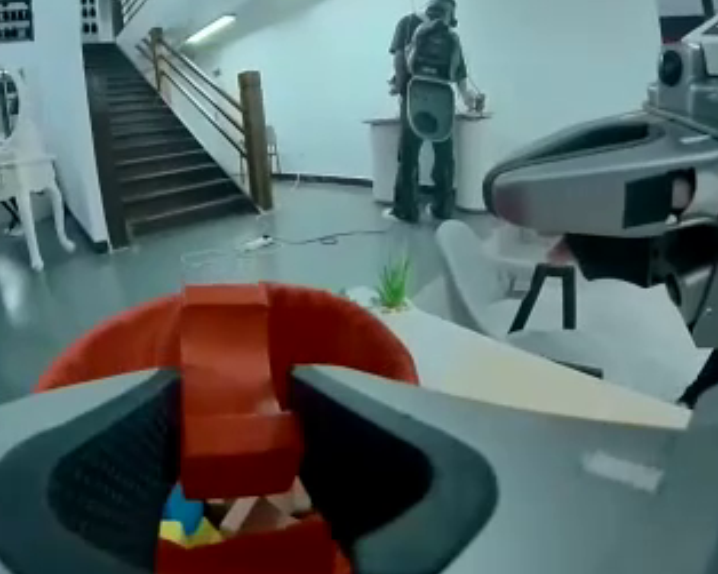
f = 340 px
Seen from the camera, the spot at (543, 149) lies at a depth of 0.17 m.
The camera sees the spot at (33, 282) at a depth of 1.50 m.
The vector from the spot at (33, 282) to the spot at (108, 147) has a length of 1.05 m.
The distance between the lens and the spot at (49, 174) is 1.62 m.
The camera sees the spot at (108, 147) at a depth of 1.72 m.
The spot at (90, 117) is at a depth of 1.57 m.
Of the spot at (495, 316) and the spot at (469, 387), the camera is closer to the spot at (469, 387).
